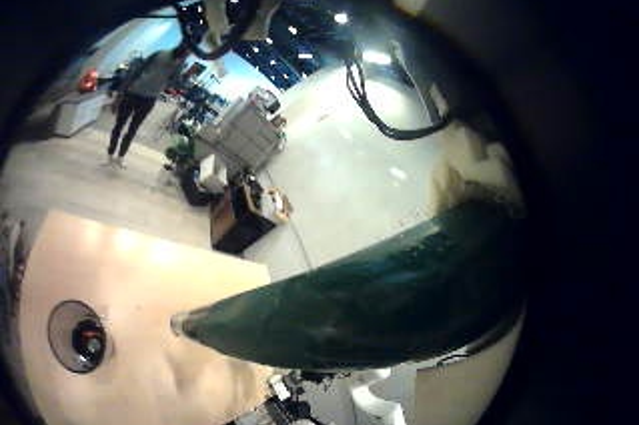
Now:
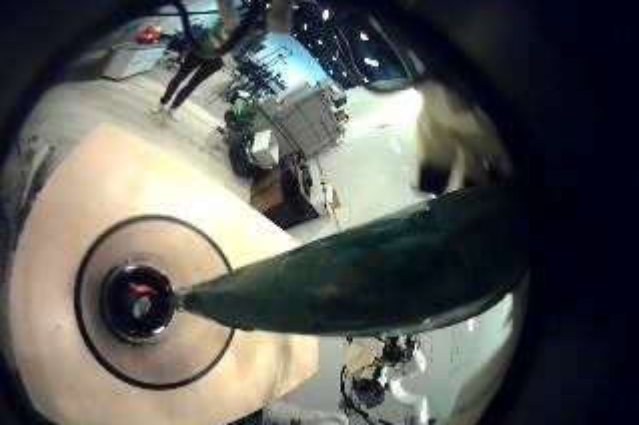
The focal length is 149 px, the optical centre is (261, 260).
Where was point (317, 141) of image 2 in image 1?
[261, 152]
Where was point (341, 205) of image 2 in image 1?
[294, 209]
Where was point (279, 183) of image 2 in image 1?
[231, 203]
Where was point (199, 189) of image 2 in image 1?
[128, 247]
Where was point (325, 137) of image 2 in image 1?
[267, 146]
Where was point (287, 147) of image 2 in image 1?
[234, 165]
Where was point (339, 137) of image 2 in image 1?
[281, 142]
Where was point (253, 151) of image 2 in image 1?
[200, 180]
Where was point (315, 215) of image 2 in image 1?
[271, 226]
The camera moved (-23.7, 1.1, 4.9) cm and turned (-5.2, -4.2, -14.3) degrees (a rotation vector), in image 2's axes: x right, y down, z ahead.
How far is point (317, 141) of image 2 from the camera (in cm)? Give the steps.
Same point in image 1: (261, 152)
Lens distortion: too large to triangulate
Estimated depth: about 164.4 cm
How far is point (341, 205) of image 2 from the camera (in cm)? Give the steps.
Same point in image 1: (294, 209)
Lens distortion: too large to triangulate
Estimated depth: about 142.5 cm
